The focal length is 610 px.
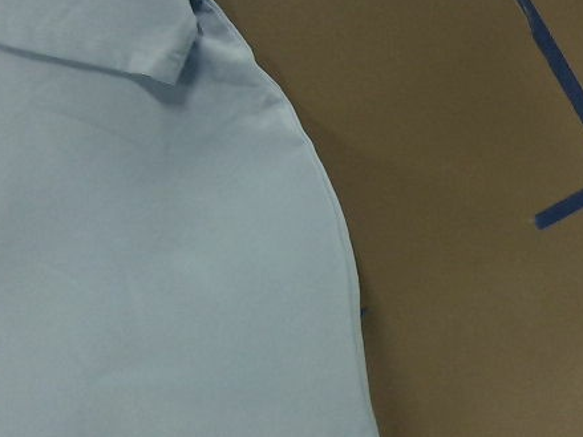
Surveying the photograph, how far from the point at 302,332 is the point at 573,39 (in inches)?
9.58

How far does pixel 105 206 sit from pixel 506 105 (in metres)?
0.26

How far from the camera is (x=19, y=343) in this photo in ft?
1.40

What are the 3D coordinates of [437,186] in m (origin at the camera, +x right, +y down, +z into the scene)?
(0.090, -0.020, 0.373)

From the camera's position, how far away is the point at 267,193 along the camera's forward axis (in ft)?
1.29

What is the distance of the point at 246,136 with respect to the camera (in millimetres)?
395

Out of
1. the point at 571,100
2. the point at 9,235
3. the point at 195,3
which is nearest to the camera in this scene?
the point at 571,100

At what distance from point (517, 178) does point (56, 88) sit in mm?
304

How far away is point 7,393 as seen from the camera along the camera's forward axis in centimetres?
43.0

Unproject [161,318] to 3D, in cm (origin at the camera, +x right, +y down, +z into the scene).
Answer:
(-8.3, 6.4, 40.7)

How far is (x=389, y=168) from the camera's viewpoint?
37.9 centimetres

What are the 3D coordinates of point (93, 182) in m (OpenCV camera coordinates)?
(-0.129, -0.024, 0.414)

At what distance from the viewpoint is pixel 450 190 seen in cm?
37.2

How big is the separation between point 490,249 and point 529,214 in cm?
3.1

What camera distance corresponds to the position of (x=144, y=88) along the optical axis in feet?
1.33

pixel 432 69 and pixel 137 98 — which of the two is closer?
pixel 432 69

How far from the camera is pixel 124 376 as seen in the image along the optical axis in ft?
1.35

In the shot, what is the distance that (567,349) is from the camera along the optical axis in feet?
1.18

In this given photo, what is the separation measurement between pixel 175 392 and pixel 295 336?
87 mm

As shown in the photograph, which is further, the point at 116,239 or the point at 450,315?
the point at 116,239

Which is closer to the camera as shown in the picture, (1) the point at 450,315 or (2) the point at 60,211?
(1) the point at 450,315

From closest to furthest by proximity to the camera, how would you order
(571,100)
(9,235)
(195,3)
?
(571,100) < (195,3) < (9,235)

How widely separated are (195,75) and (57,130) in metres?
0.10
